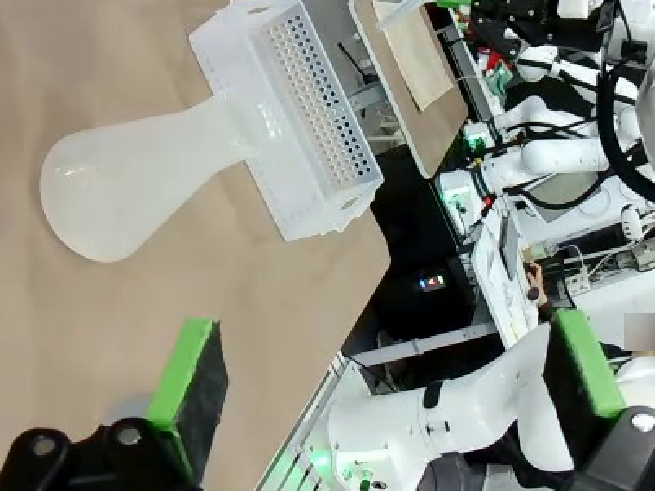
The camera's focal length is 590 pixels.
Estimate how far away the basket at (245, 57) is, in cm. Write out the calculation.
Actual size ≈ 28.9 cm
Opposite edges: (235, 0), (343, 228)
Size in pixels = sqrt((343 - 235)^2 + (228 - 0)^2) = 252 px
Distance = focal length * actual size / size in pixels = 590 * 28.9 / 252 = 67.7 cm
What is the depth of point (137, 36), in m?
0.554
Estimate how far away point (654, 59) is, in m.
0.529
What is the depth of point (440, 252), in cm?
204.5
